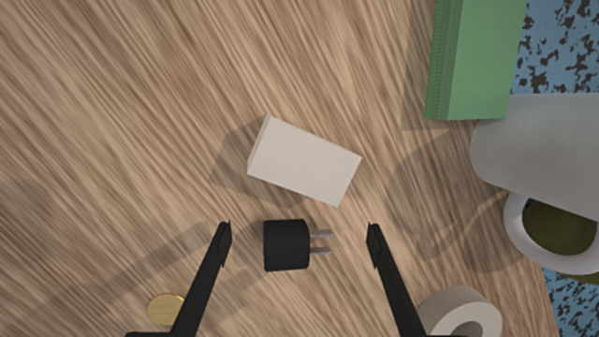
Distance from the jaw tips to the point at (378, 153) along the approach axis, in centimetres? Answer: 4.2 centimetres
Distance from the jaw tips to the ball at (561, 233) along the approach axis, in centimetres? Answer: 1.5 centimetres
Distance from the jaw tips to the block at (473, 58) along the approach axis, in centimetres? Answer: 3.8 centimetres
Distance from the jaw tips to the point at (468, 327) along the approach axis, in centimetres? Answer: 2.4 centimetres
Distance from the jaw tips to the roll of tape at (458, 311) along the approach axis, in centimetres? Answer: 1.4 centimetres
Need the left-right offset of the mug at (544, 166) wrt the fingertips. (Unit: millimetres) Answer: 130 millimetres to the right
